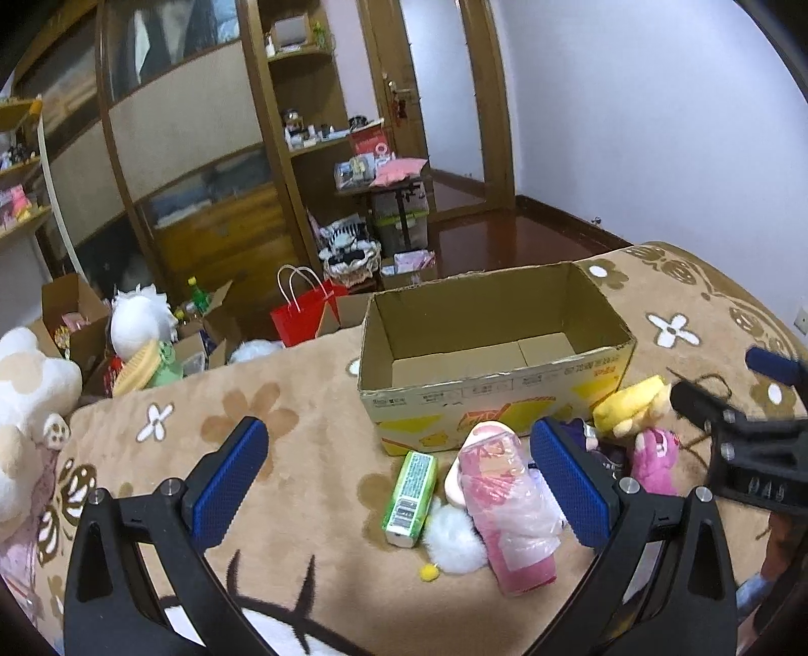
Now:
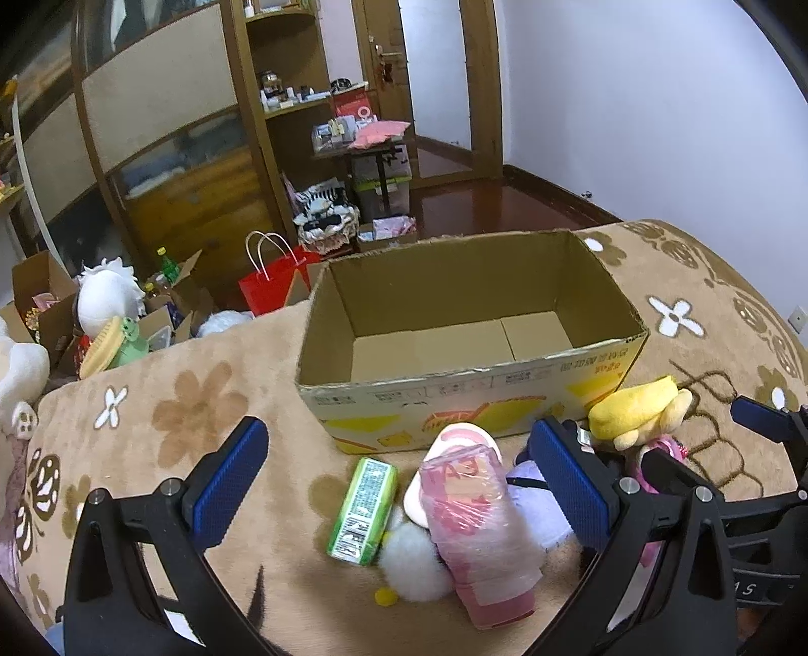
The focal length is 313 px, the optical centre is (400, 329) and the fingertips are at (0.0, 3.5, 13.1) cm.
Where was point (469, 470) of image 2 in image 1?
[497, 450]
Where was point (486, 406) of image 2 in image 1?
[508, 406]
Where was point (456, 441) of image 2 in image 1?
[485, 434]
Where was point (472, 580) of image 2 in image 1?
[503, 547]
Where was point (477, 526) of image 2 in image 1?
[506, 496]
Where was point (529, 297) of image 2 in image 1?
[541, 320]
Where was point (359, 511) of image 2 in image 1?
[409, 493]
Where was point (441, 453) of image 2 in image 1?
[474, 442]
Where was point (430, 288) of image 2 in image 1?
[458, 317]
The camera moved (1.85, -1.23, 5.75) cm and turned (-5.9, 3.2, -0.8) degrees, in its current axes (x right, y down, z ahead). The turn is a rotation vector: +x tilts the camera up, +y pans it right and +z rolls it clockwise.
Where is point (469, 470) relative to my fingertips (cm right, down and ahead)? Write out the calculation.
In image 1: (497, 450)
Lens distortion: small
Corrected for the turn = (497, 450) rotated by (5.9, -3.2, 0.8) degrees = (474, 414)
Parallax in y = 414 - 470 = -56 px
Pixels from centre = 414 - 329 = 85 px
Depth = (focal length * move down - pixels from centre * move ahead) / parallax = (313 * (-1.23) - 85 * 5.75) / (-56) = (-384.99 - 488.75) / (-56) = -873.74 / (-56) = 15.6 cm
Right of the camera: about 3.8 cm
Down from the camera: about 7.7 cm
From the fingertips = (right, down, depth) - fingertips = (3.8, 7.7, 15.6) - (0.0, 3.5, 13.1) = (3.8, 4.2, 2.5) cm
Between the fingers? no
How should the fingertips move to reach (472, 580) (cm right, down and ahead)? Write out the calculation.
In image 1: (503, 547)
Lens distortion: too large to triangulate
Depth by eye: about 14.1 cm
Right of the camera: about 4.4 cm
Down from the camera: about 15.3 cm
From the fingertips = (right, down, depth) - fingertips = (4.4, 15.3, 14.1) - (0.0, 3.5, 13.1) = (4.4, 11.8, 1.0) cm
Between the fingers? no
